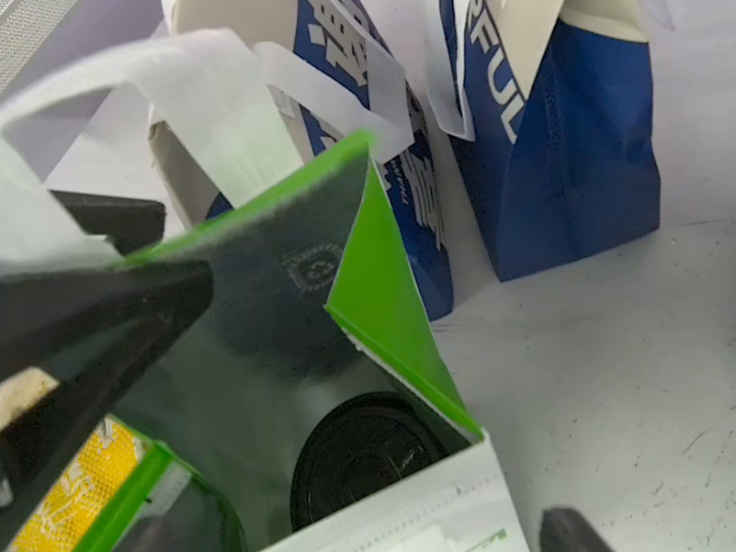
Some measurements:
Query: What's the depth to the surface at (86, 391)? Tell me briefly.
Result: The distance between the lens and the surface at (86, 391) is 0.152 m.
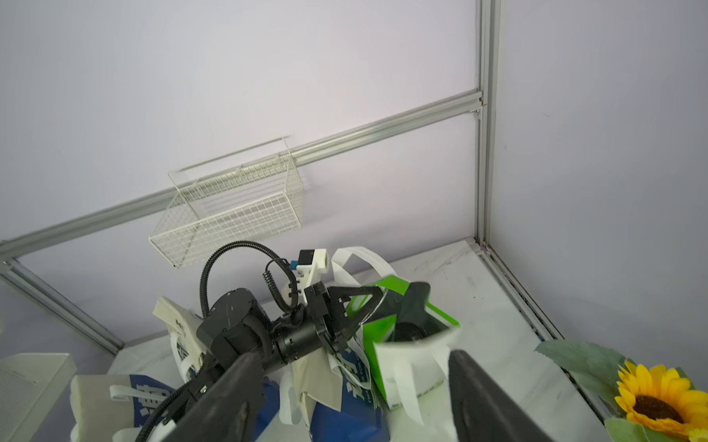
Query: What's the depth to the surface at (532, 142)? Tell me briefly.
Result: The distance between the lens and the surface at (532, 142) is 0.501 m.
